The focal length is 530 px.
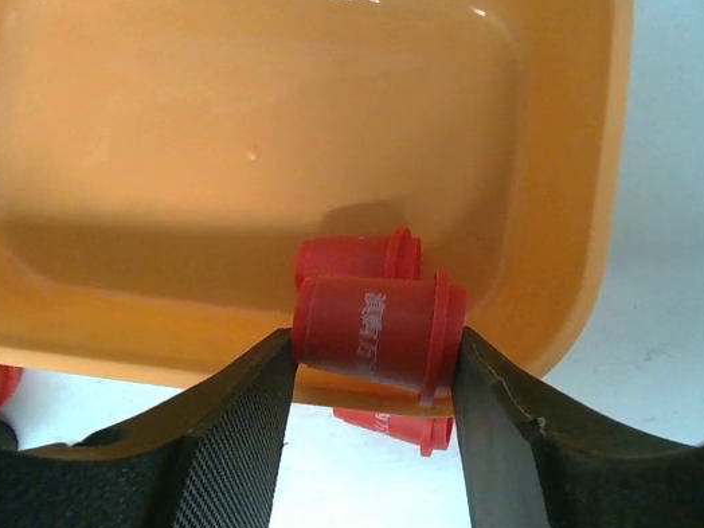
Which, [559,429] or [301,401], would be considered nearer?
[559,429]

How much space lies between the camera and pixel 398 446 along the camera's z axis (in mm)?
216

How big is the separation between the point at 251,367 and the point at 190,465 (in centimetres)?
4.5

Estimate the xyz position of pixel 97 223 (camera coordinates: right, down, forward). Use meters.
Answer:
(-0.107, -0.017, 0.226)

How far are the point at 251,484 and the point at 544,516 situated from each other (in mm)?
57

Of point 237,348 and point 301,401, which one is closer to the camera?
point 301,401

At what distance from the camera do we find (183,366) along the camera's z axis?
0.162 meters

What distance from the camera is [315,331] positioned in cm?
13.7

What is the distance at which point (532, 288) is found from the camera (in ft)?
0.587

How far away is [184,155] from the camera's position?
223 millimetres

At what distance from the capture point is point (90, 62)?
0.225 m

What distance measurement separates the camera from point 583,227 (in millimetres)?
151

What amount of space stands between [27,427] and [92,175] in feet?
0.370

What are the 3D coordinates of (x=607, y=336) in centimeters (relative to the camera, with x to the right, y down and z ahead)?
(10.3, 2.9, 20.7)

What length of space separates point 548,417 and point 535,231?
0.401ft

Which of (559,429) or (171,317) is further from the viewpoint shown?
(171,317)

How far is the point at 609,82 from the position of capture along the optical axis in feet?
0.477

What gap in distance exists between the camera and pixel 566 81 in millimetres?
175

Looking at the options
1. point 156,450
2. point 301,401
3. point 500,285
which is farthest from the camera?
point 500,285

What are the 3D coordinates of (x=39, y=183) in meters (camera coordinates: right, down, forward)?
(-0.132, -0.034, 0.228)

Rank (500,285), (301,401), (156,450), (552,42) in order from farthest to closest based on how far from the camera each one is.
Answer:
(500,285) → (552,42) → (301,401) → (156,450)

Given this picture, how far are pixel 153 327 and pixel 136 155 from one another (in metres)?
0.074

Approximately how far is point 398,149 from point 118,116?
117mm
